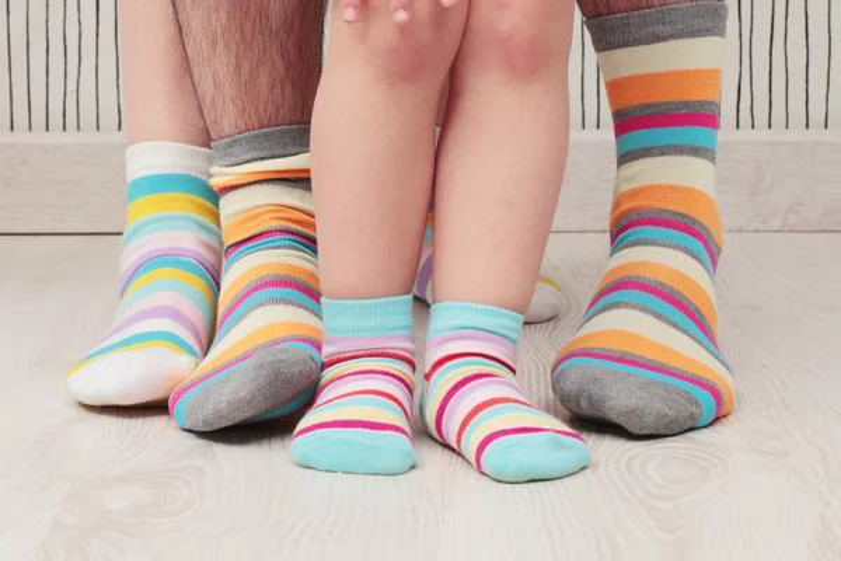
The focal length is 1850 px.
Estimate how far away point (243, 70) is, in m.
1.731
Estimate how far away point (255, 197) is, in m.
1.726
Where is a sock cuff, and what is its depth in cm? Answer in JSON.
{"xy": [262, 145], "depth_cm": 172.8}
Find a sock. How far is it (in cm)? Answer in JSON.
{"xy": [260, 286], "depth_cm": 166.9}
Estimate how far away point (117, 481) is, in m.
1.457
